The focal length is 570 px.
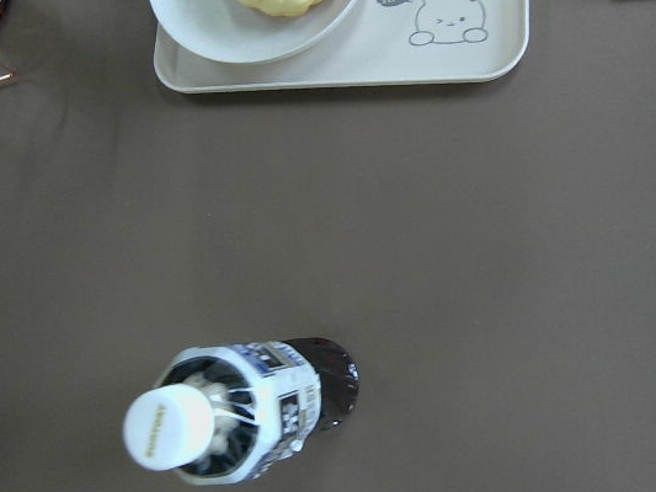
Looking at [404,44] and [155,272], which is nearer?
[404,44]

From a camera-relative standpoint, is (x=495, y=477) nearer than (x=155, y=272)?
Yes

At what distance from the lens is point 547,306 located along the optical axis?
383mm

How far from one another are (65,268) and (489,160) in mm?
358

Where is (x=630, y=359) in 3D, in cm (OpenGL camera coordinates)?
(19.7, -7.4, -36.4)

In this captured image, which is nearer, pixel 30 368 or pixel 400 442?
pixel 400 442

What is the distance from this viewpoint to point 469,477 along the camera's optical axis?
379 mm

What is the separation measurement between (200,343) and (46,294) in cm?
15.0

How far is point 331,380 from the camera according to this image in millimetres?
354

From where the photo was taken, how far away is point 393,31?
443 millimetres

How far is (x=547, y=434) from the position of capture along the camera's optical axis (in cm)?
37.1

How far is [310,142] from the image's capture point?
17.71 inches

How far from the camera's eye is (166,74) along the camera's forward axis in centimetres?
48.8

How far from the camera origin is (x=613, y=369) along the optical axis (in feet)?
1.202

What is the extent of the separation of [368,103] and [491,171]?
0.360ft

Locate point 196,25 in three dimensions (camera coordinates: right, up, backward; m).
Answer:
(-0.112, 0.189, -0.486)

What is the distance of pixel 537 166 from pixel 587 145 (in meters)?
0.037

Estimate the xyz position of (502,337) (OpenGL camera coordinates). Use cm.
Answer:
(12.0, -6.3, -38.8)

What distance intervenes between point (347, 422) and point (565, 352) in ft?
0.517

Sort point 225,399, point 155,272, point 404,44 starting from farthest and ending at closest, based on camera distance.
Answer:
1. point 155,272
2. point 404,44
3. point 225,399

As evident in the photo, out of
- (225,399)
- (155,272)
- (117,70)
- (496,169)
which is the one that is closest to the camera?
(225,399)

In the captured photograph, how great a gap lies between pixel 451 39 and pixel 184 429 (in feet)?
1.130

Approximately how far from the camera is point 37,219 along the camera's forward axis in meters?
0.507
